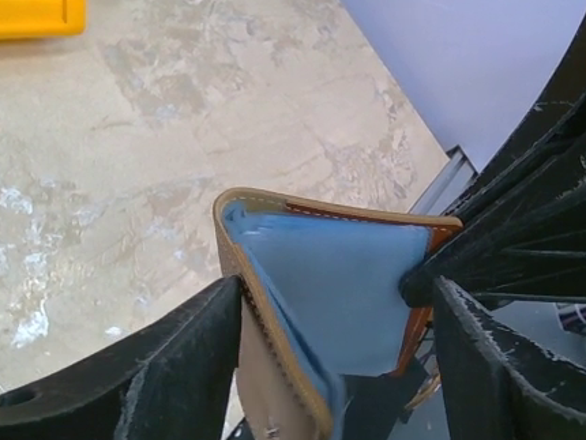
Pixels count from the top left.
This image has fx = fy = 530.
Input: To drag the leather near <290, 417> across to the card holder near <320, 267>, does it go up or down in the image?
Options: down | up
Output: up
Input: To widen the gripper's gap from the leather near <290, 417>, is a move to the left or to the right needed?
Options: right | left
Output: right
